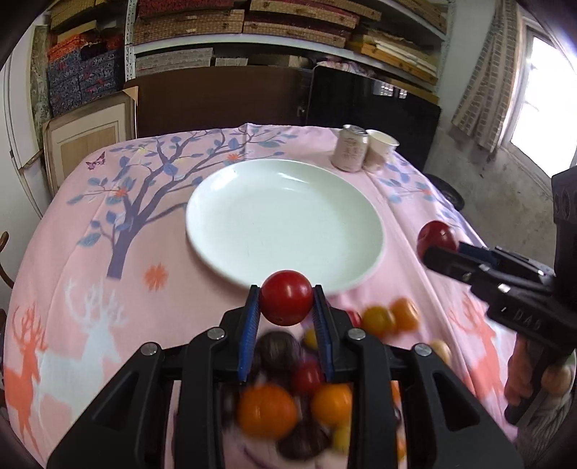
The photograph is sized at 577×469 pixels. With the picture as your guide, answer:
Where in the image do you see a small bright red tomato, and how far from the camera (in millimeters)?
(287,298), 106 millimeters

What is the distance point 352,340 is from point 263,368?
0.393 feet

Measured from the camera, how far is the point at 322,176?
0.360m

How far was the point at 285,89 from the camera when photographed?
0.937 meters

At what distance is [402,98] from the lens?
38.82 inches

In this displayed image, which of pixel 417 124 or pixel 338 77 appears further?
pixel 417 124

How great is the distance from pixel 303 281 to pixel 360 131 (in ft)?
1.305

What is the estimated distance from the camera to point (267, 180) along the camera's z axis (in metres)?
0.348

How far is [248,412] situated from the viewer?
119 mm

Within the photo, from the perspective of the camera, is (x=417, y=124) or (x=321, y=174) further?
(x=417, y=124)

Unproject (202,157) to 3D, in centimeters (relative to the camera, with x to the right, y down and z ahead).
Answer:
(-16.3, -15.8, 39.7)

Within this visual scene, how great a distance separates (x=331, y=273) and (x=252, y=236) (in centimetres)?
10.5

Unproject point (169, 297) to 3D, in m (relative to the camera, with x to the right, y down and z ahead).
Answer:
(-0.122, 0.063, 0.205)

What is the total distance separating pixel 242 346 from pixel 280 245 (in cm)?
19.8

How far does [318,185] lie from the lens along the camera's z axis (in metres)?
0.357

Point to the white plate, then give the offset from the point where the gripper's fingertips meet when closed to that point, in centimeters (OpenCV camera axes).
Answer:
(285, 217), offset (0.1, -6.4, 17.7)

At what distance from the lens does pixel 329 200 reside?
34.3 cm

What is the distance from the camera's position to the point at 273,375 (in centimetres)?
16.0

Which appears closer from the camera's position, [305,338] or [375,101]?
[305,338]
